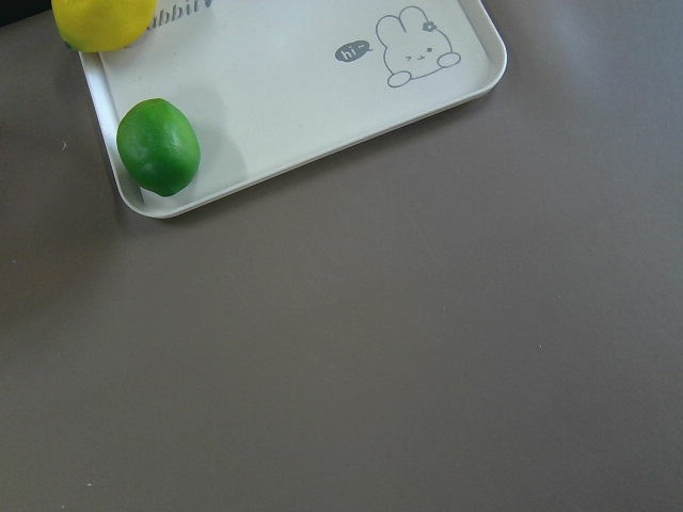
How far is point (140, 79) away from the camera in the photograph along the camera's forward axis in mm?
397

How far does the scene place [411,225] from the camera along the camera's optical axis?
0.356 meters

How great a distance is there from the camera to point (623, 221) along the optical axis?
0.346m

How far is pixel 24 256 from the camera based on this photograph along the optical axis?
1.221ft

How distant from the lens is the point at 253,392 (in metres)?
0.338

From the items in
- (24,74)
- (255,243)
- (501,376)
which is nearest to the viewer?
(501,376)

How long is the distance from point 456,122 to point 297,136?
120mm

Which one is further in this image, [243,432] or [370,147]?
[370,147]

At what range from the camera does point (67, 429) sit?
1.119ft

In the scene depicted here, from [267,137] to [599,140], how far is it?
0.802 ft

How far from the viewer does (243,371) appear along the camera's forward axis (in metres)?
0.341

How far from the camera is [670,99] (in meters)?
0.364

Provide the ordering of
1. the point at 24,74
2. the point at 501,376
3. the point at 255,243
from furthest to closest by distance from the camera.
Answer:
the point at 24,74, the point at 255,243, the point at 501,376

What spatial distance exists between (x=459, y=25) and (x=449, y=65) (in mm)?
37

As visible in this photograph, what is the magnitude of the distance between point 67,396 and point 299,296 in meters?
0.176

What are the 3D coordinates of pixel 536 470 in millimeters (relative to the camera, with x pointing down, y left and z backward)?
(135, -123, -315)

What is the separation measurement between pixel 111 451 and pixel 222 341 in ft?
0.339

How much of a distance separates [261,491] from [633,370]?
255 mm

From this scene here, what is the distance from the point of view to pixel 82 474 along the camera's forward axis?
13.13 inches

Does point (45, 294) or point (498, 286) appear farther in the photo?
point (45, 294)

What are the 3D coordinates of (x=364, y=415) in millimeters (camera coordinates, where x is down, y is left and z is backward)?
(104, -15, -329)

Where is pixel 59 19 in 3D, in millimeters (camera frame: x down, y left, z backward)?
(-178, 210, -367)
